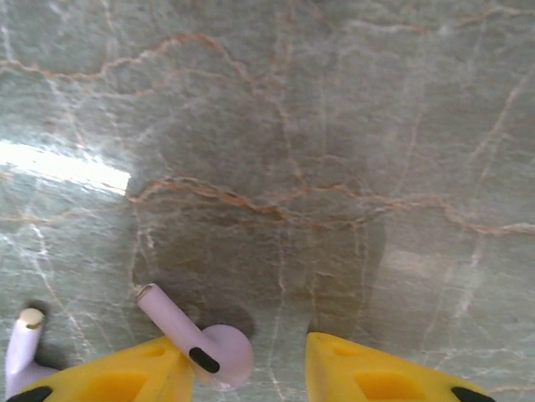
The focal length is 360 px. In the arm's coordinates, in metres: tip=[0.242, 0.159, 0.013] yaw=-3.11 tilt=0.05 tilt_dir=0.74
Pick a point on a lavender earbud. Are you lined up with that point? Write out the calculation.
Lavender earbud: pixel (218, 349)
Going straight down, the gripper lands at: (249, 348)
Gap right in the image ≈ -0.008 m
Gap up in the image ≈ 0.007 m
Image right, in the arm's axes = (cos(yaw), sin(yaw)) = (cos(-3.11), sin(-3.11)) = (-1.000, -0.032)
Image up, in the arm's axes = (-sin(yaw), cos(yaw)) = (0.032, -1.000)
Move = gap right * image right + gap up * image up = -0.008 * (-1.000, -0.032) + 0.007 * (0.032, -1.000) = (0.008, -0.007) m
Target = tip + move = (0.242, 0.159) + (0.008, -0.007) = (0.250, 0.152) m
Length of the move = sqrt(0.008^2 + (-0.007)^2) = 0.011 m
Lined up (within 0.02 m)? 0.011 < 0.02, so yes
